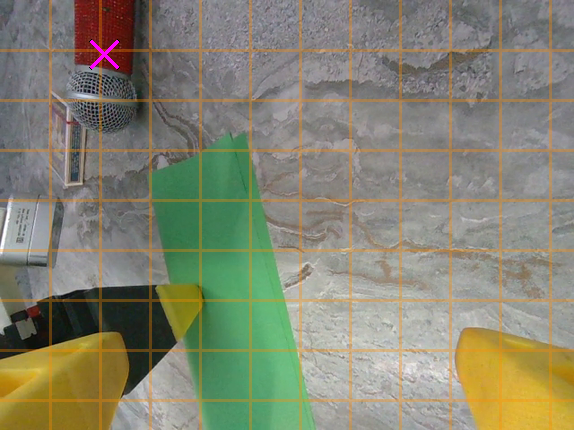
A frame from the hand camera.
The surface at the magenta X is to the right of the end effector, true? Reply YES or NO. NO.
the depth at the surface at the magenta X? 248 millimetres.
